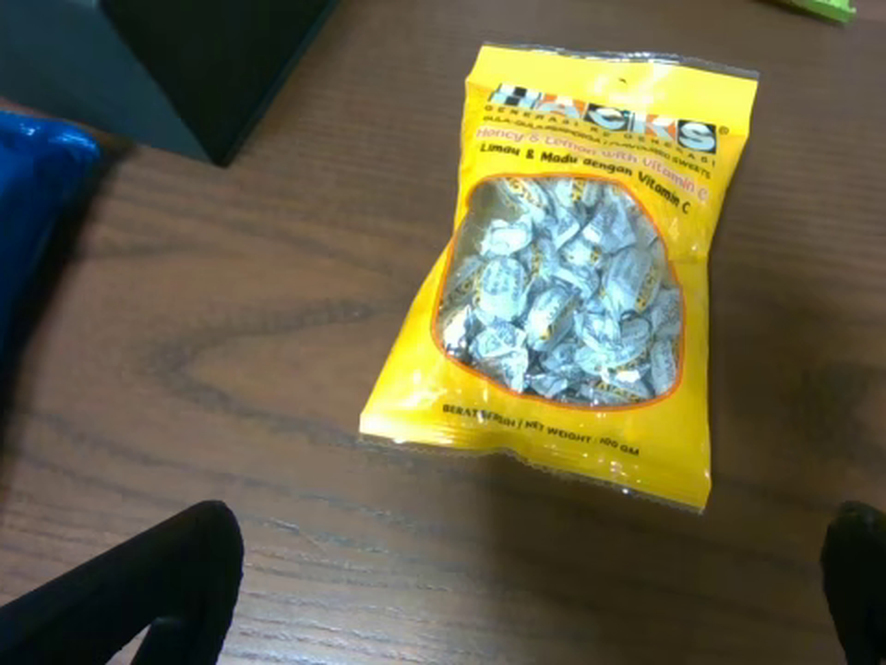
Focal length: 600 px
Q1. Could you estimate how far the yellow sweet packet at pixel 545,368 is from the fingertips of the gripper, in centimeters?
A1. 9.4

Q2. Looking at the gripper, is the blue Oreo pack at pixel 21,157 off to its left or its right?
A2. left

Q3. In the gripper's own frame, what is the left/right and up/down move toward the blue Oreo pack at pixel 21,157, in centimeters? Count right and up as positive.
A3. -17.7, 4.0

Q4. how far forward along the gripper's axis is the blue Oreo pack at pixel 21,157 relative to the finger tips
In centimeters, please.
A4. 13.8

